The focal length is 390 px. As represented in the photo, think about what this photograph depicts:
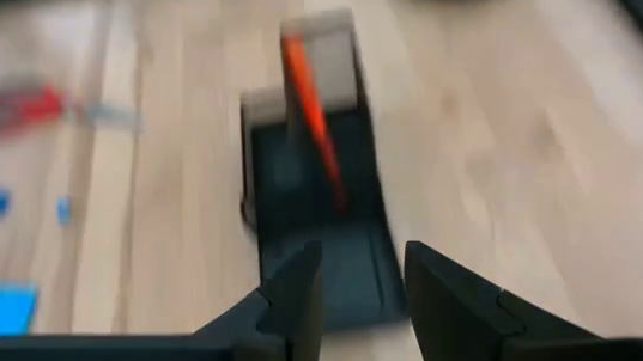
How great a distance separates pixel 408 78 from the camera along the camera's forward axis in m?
0.378

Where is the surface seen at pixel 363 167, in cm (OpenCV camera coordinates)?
(3.6, -1.1, 33.6)

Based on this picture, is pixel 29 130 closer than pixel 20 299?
No

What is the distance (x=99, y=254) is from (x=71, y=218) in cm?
5.3

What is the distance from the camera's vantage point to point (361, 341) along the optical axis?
275mm

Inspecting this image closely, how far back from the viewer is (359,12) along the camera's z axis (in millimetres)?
429

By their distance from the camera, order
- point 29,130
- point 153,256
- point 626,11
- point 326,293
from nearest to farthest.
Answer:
point 326,293 < point 153,256 < point 626,11 < point 29,130

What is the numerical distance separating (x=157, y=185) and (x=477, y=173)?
11.27 inches

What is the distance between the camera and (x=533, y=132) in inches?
13.07

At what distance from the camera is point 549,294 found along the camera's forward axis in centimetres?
27.2

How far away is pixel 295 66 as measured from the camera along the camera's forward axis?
282 mm

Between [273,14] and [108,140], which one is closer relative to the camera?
[108,140]

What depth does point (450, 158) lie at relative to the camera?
332 mm

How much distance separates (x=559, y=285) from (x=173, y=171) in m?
0.336

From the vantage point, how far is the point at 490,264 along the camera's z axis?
0.942 feet

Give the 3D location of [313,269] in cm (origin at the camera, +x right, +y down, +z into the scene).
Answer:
(-0.2, 1.9, 8.3)

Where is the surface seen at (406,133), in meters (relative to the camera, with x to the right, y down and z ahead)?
(0.077, -0.042, 0.350)

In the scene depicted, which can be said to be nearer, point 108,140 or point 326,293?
point 326,293

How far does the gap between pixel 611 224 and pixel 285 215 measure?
253mm

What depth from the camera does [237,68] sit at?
41.6 centimetres

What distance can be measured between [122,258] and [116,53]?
10.15 inches

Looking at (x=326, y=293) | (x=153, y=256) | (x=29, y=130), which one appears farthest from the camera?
(x=29, y=130)

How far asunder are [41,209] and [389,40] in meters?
0.382
